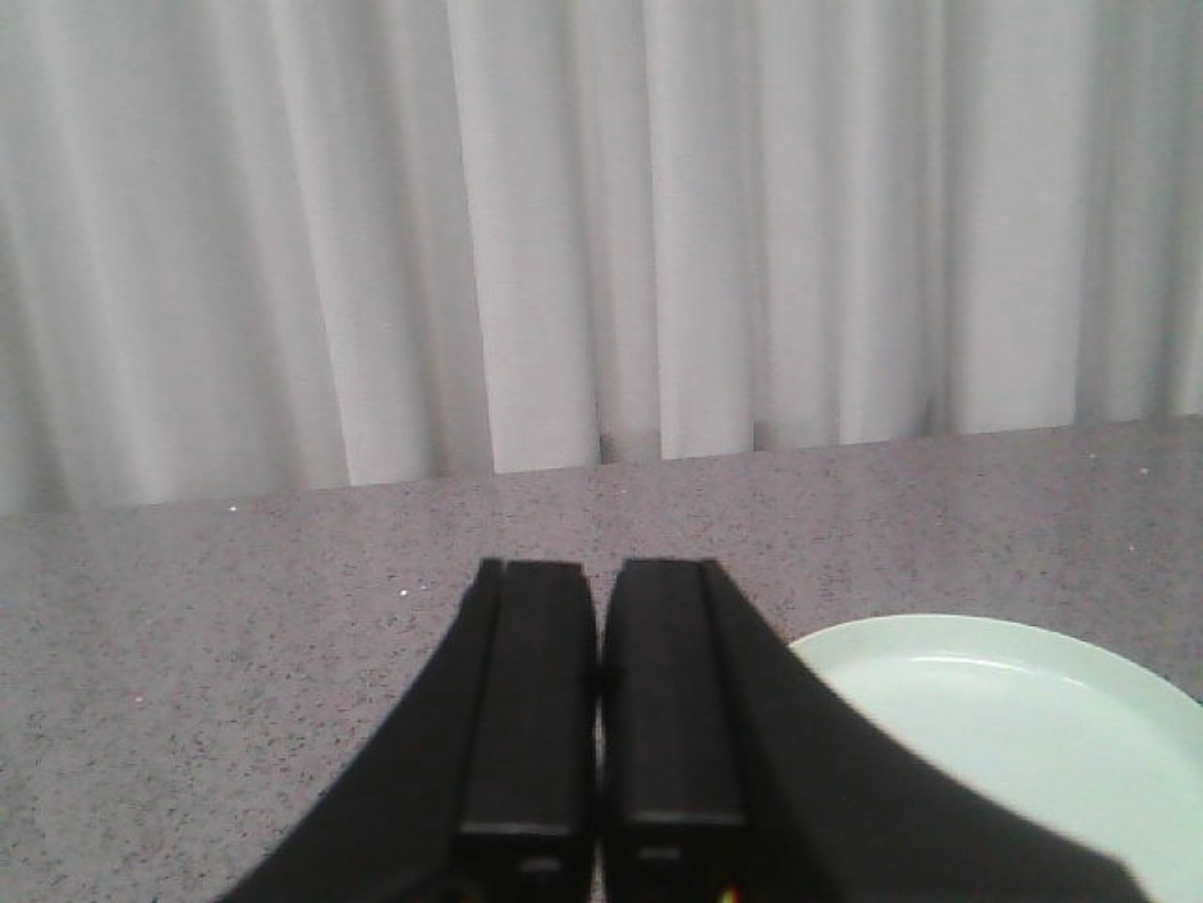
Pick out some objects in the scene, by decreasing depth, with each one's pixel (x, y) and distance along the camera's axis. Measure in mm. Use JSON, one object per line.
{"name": "white curtain", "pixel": [247, 247], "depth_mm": 708}
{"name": "white plate", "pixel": [1081, 740], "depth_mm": 373}

